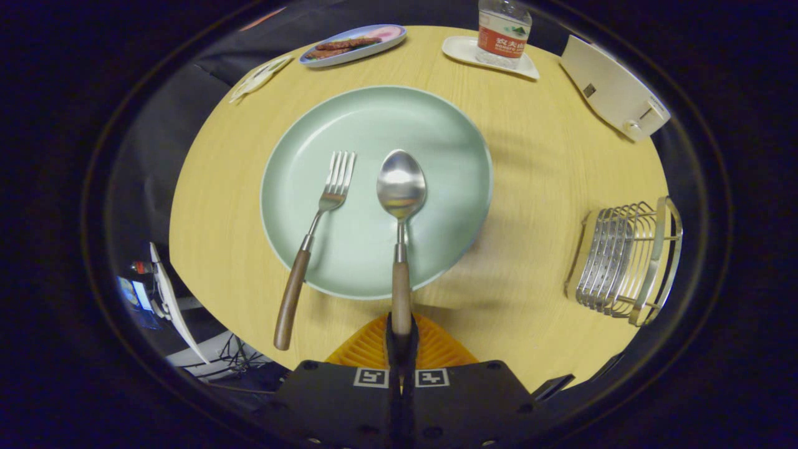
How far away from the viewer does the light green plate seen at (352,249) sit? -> 15.3 cm
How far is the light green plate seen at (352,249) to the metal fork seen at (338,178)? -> 6.9 cm
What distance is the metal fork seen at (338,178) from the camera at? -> 15.9 cm
